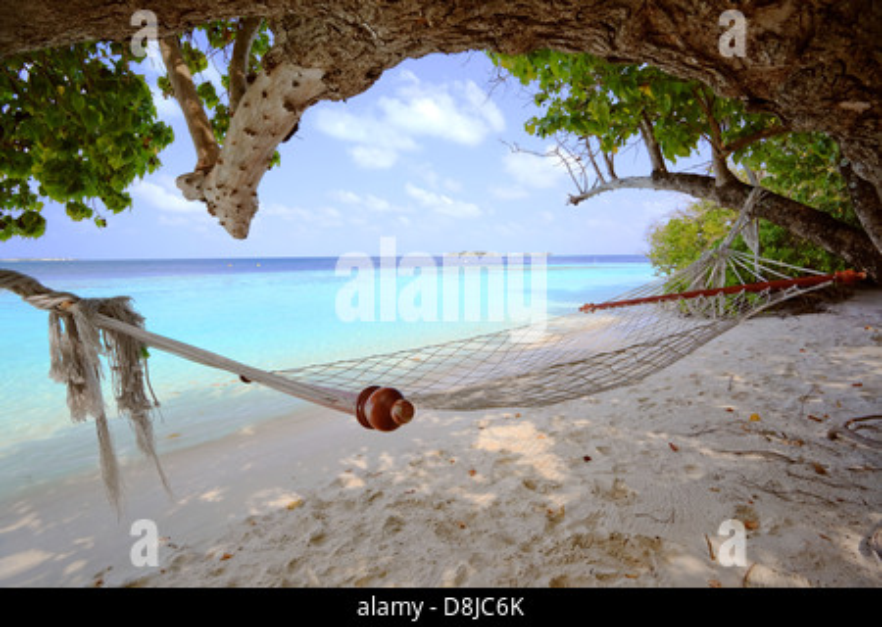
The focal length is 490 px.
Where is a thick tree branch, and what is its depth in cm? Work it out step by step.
Location: (253, 144)
Edges: (212, 214), (300, 67)
Apparent span = √((300 - 212)² + (214 - 67)²) = 171 px
Physical span ≈ 33.6 cm
Distance = focal length × physical span / apparent span = 490 × 33.6 / 171 = 96.3 cm
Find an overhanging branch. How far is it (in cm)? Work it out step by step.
Location: (189, 102)
Edges: (167, 38), (210, 167)
Apparent span = √((210 - 167)² + (167 - 38)²) = 136 px
Physical span ≈ 30.3 cm
Distance = focal length × physical span / apparent span = 490 × 30.3 / 136 = 109.2 cm
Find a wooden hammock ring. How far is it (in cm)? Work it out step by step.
Location: (383, 408)
Edges: (355, 406), (414, 412)
Apparent span = √((414 - 355)² + (412 - 406)²) = 59 px
Physical span ≈ 7.5 cm
Distance = focal length × physical span / apparent span = 490 × 7.5 / 59 = 62.3 cm
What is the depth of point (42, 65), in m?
1.051
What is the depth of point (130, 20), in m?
0.707
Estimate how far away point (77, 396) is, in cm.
80.5
